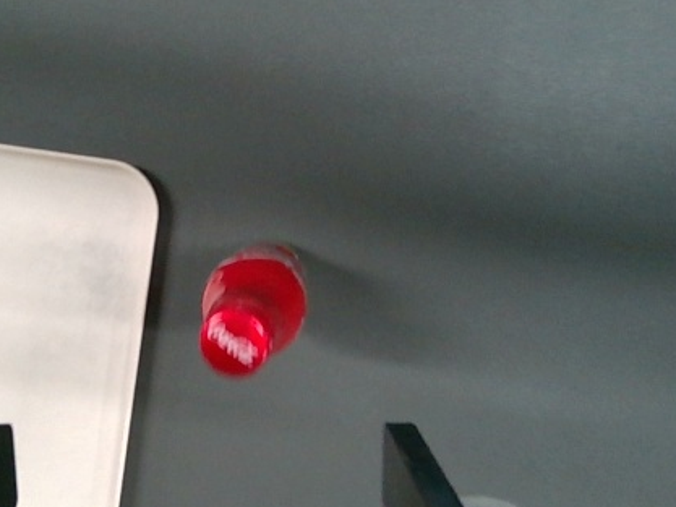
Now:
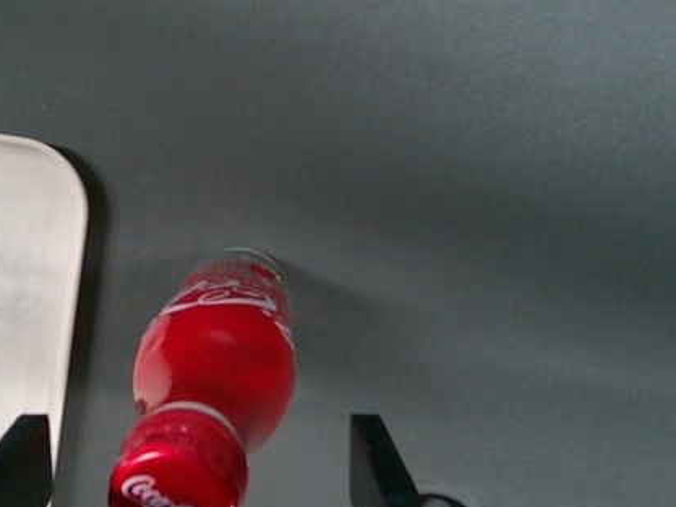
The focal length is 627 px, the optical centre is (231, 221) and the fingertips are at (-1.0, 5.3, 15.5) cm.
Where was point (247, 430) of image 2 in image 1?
[272, 320]
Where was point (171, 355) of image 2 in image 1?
[228, 281]
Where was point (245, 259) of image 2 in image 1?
[273, 243]
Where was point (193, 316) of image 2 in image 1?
[241, 264]
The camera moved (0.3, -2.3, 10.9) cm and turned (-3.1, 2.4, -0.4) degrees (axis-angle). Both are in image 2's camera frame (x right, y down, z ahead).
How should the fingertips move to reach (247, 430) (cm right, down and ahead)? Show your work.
Match in image 1: (272, 320)
Lens distortion: small
With the camera's turn undone = (272, 320) rotated by (3.1, -2.4, 0.4) degrees = (245, 286)
Disparity in y = 286 − 430 = -144 px
Pixels from centre = 286 − 221 = 65 px
Depth = (focal length × move down − pixels from centre × move ahead) / disparity = (627 × (-2.3) − 65 × 10.9) / (-144) = (-1442.1 − 708.5) / (-144) = -2150.6 / (-144) = 14.9 cm
Right of the camera = (x − centre x) × depth / focal length = (247 − 231) × 14.9 / 627 = 0.4 cm
Down from the camera = (y − centre y) × depth / focal length = (430 − 221) × 14.9 / 627 = 5.0 cm
From the fingertips = (right, down, depth) − fingertips = (0.4, 5.0, 14.9) − (-1.0, 5.3, 15.5) = (1.4, -0.3, -0.6) cm
Is that point where the fingertips would close? yes
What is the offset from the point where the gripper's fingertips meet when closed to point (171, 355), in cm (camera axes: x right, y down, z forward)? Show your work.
Match in image 1: (228, 281)
Lens distortion: small
With the camera's turn undone = (228, 281) rotated by (3.1, -2.4, 0.4) degrees = (201, 247)
Disparity in y = 247 − 355 = -108 px
Pixels from centre = 247 − 221 = 26 px
Depth = (focal length × move down − pixels from centre × move ahead) / disparity = (627 × (-2.3) − 26 × 10.9) / (-108) = (-1442.1 − 283.4) / (-108) = -1725.5 / (-108) = 16.0 cm
Right of the camera = (x − centre x) × depth / focal length = (171 − 231) × 16.0 / 627 = -1.5 cm
Down from the camera = (y − centre y) × depth / focal length = (355 − 221) × 16.0 / 627 = 3.4 cm
From the fingertips = (right, down, depth) − fingertips = (-1.5, 3.4, 16.0) − (-1.0, 5.3, 15.5) = (-0.5, -1.9, 0.5) cm
Is that point where the fingertips would close? no
